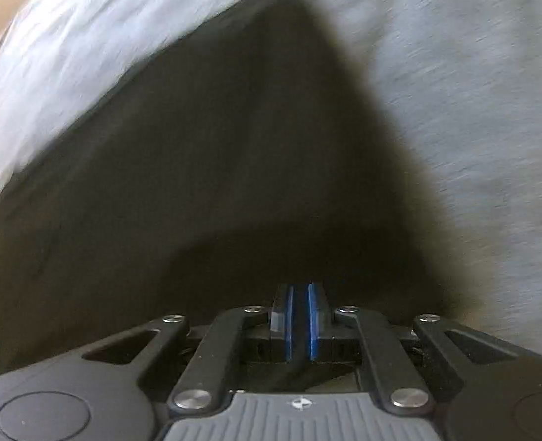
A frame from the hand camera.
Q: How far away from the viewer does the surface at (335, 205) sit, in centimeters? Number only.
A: 20.4
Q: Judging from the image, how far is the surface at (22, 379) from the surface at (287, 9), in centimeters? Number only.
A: 29.4
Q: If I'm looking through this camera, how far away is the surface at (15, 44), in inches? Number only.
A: 24.6
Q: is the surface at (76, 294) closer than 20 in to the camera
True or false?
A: true
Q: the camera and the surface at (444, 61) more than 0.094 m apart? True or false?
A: true
